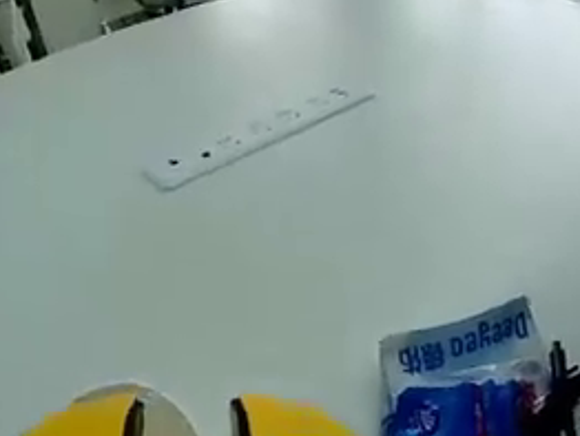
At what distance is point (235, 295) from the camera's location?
0.327 metres

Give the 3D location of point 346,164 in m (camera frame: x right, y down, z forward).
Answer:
(0.055, -0.050, 0.444)

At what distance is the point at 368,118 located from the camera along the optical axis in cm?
51.1

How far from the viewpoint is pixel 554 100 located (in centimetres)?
53.6

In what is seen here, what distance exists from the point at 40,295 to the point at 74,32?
9.571 ft

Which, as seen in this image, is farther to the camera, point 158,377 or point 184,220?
point 184,220

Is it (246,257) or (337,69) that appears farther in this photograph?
(337,69)

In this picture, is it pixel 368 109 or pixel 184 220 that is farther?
pixel 368 109

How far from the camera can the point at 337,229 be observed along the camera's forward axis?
375mm

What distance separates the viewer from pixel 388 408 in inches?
9.57

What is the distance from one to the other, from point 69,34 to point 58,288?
2903 mm

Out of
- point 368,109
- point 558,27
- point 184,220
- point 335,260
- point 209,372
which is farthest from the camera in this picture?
point 558,27

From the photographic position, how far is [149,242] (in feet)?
1.221

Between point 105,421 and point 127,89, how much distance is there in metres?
0.611

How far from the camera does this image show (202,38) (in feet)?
2.553

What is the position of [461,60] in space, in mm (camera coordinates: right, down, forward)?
(264, -225, 637)

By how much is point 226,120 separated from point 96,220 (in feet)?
0.661

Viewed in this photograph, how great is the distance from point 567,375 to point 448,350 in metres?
0.077

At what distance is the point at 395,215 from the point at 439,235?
4.2 centimetres

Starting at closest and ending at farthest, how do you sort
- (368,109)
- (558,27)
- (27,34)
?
(368,109)
(558,27)
(27,34)

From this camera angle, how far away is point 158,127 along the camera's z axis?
525 mm

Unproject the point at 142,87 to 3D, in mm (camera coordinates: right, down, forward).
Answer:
(-206, -187, 624)

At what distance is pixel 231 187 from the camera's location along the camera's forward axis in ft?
1.397
